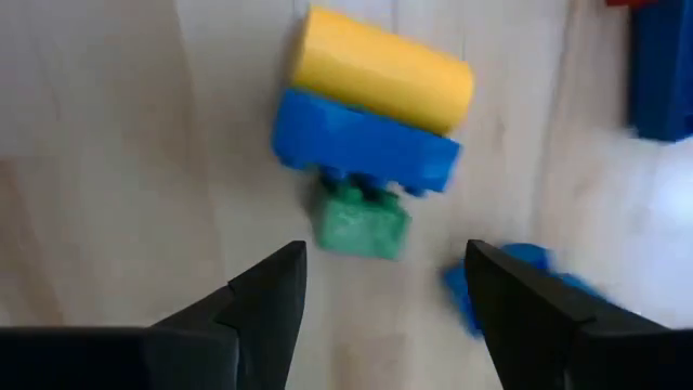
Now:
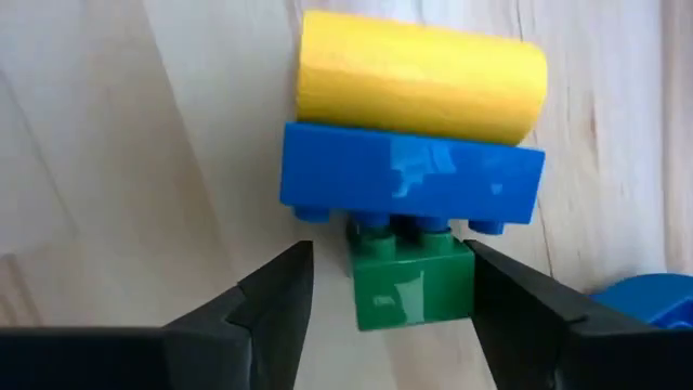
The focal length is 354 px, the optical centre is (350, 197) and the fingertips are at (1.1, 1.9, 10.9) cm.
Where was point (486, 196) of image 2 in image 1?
[418, 170]
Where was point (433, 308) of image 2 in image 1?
[376, 247]
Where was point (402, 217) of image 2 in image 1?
[356, 173]
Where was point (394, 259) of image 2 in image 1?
[356, 205]
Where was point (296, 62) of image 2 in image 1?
[294, 37]
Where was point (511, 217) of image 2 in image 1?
[433, 187]
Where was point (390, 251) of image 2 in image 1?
[355, 199]
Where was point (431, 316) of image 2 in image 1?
[374, 253]
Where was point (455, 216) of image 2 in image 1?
[394, 179]
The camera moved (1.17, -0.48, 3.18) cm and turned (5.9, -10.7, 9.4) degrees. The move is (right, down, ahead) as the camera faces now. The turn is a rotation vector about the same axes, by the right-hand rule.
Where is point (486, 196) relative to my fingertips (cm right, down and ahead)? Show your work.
In image 1: (418, 170)
Lens distortion: small
With the camera's turn undone = (418, 170) rotated by (-5.9, 10.7, -9.4) degrees = (487, 189)
Disparity in y = 189 - 196 = -7 px, too small to triangulate
Depth by eye ~ 8.9 cm
Right of the camera = (x - centre x) * depth / focal length = (486 - 350) * 8.9 / 354 = 3.4 cm
Down from the camera = (y - centre y) * depth / focal length = (196 - 197) * 8.9 / 354 = 0.0 cm
From the fingertips = (right, down, depth) - fingertips = (3.4, 0.0, 8.9) - (1.1, 1.9, 10.9) = (2.3, -1.9, -2.0) cm
Would closing now pinch that exact spot? no
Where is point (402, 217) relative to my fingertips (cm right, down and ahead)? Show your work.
In image 1: (356, 173)
Lens distortion: small
With the camera's turn undone = (356, 173) rotated by (-5.9, 10.7, -9.4) degrees = (422, 203)
Disparity in x = 422 - 402 = 20 px
Pixels from centre = 422 - 350 = 72 px
Depth = (focal length * move right - pixels from centre * move ahead) / disparity = (354 * 1.17 - 72 * 3.18) / 20 = (414.18 - 228.96) / 20 = 185.22 / 20 = 9.3 cm
Right of the camera = (x - centre x) * depth / focal length = (402 - 350) * 9.3 / 354 = 1.4 cm
Down from the camera = (y - centre y) * depth / focal length = (217 - 197) * 9.3 / 354 = 0.5 cm
From the fingertips = (right, down, depth) - fingertips = (1.4, 0.5, 9.3) - (1.1, 1.9, 10.9) = (0.3, -1.4, -1.6) cm
Would closing now pinch that exact spot? no
